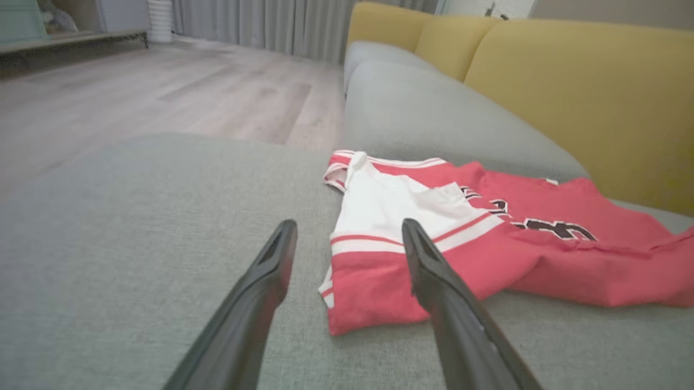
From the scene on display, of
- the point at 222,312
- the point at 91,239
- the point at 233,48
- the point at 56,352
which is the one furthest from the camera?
the point at 233,48

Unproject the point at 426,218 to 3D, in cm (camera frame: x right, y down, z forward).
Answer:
(6.6, 1.0, 22.0)

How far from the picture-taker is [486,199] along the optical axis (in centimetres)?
27.8

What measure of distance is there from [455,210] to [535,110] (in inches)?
36.00

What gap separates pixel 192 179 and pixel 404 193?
0.198 meters

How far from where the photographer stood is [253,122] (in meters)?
1.312

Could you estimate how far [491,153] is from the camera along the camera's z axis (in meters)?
0.555

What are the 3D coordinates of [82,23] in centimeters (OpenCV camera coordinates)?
(-181.5, -125.8, 168.7)

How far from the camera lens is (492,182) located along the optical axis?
34.7 cm

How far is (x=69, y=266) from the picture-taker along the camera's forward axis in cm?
15.4

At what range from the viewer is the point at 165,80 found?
1.604 metres

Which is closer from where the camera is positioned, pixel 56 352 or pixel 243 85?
pixel 56 352

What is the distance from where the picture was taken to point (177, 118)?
119.3 centimetres

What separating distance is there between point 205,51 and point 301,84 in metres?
1.211

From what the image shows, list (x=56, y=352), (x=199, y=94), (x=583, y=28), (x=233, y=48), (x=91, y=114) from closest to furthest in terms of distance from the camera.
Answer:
(x=56, y=352) < (x=583, y=28) < (x=91, y=114) < (x=199, y=94) < (x=233, y=48)

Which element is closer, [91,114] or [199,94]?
[91,114]

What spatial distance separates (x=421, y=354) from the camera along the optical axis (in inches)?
5.63

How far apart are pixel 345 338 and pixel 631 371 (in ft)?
0.587

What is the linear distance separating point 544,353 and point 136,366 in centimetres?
21.9

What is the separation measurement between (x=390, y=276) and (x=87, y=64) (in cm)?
243.8

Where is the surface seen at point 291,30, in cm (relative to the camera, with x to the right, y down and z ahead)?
(-63.6, -205.2, 303.2)

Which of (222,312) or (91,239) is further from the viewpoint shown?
(91,239)

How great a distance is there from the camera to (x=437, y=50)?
183.9 cm
